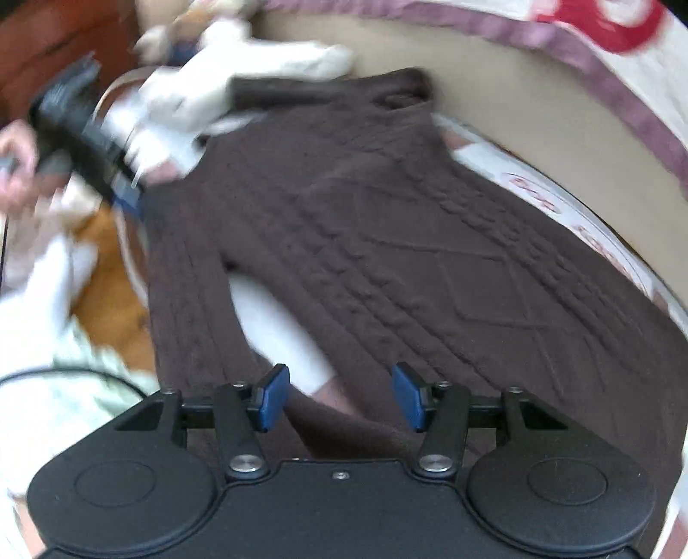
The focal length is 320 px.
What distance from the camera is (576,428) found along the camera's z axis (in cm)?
5.8

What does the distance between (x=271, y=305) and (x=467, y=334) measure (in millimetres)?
143

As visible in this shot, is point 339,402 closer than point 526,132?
Yes

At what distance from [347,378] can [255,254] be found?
12.7cm

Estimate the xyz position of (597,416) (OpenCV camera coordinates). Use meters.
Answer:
(0.194, 0.091, 0.169)

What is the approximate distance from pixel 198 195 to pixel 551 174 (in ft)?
1.605

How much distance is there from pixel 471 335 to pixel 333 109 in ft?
1.240

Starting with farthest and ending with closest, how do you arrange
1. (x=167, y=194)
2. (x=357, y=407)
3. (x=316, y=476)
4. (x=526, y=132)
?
(x=526, y=132) > (x=167, y=194) > (x=357, y=407) > (x=316, y=476)

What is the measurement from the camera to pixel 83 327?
22.5cm

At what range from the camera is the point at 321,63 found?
51.9cm

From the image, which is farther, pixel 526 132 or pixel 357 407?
pixel 526 132

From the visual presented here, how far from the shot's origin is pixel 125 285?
0.844 feet

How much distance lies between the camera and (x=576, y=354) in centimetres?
20.3

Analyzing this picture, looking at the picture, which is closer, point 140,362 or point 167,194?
point 140,362

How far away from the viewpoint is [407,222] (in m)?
0.279

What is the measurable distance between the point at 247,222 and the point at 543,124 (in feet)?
1.442

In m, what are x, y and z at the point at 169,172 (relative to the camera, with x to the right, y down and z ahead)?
(-0.222, -0.161, 0.352)

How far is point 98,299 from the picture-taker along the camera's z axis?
0.809 ft

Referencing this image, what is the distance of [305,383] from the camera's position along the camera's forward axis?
0.199 meters

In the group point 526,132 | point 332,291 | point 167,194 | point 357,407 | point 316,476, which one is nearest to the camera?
point 316,476

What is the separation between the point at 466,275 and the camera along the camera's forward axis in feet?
0.805

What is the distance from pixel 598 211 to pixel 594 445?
47.0 centimetres

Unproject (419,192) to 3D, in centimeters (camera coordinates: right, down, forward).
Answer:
(8.0, -10.4, 30.4)
